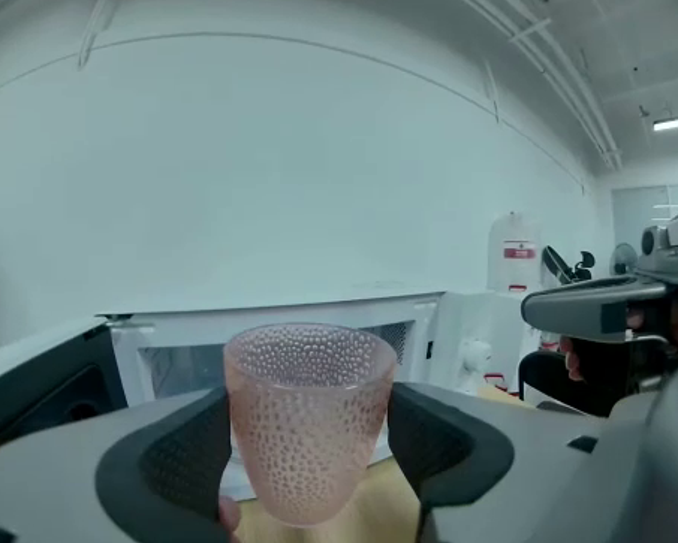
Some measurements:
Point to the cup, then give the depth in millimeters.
(x=309, y=421), 58 millimetres
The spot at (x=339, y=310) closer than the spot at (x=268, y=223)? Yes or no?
yes
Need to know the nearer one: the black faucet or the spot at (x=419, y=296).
I can't answer that: there isn't a black faucet in the photo.
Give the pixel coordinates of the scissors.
The camera can't see the scissors from here.
